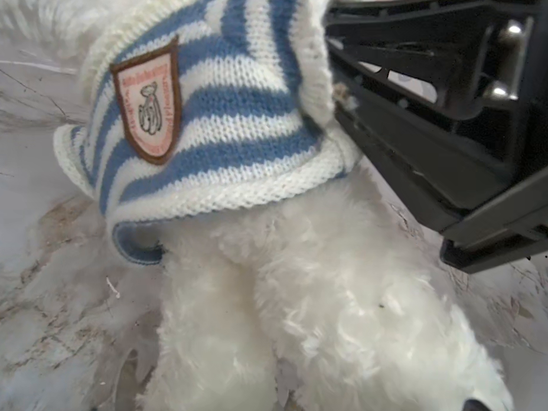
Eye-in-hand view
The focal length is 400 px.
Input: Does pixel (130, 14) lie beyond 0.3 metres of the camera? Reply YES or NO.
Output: NO
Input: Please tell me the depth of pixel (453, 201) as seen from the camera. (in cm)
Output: Maybe 11.4 centimetres.
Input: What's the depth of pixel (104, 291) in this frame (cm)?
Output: Depth: 27.9 centimetres.
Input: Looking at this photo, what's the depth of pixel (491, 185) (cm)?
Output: Approximately 10.2 centimetres.
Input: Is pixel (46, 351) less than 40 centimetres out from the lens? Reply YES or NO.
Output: YES
